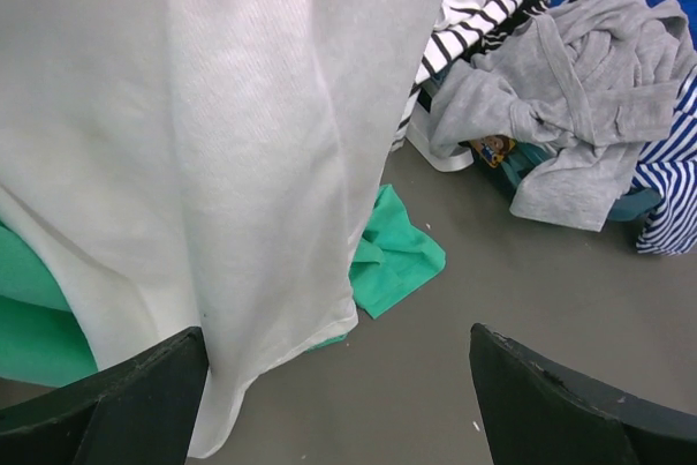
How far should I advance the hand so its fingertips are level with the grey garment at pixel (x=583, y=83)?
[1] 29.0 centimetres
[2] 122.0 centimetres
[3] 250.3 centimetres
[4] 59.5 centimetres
[1]
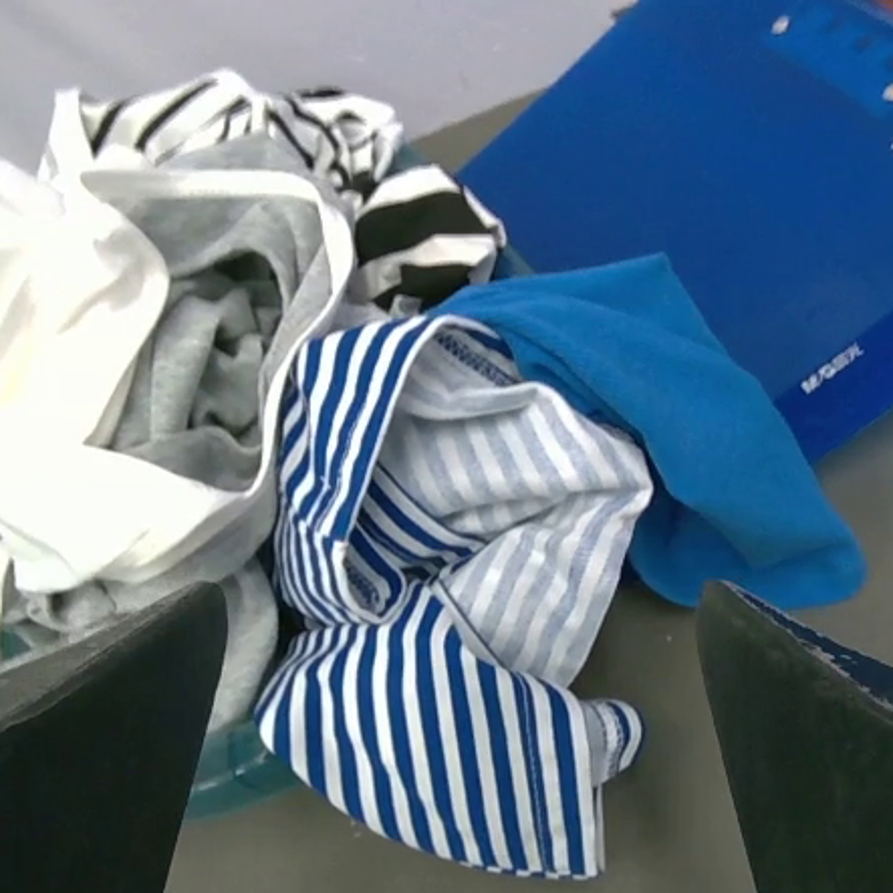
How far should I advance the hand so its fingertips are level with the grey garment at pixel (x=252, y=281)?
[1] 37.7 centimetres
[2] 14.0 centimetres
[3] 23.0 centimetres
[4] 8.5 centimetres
[2]
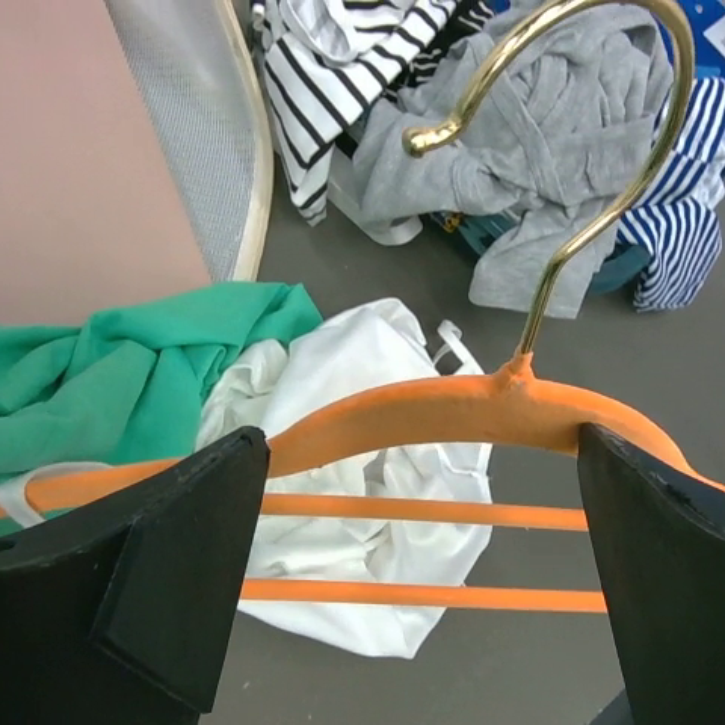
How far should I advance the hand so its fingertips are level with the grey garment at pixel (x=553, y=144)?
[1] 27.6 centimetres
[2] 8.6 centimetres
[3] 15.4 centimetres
[1]
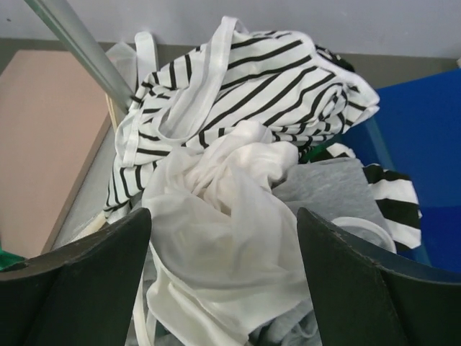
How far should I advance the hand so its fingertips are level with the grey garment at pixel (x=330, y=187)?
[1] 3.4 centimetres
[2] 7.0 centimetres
[1]
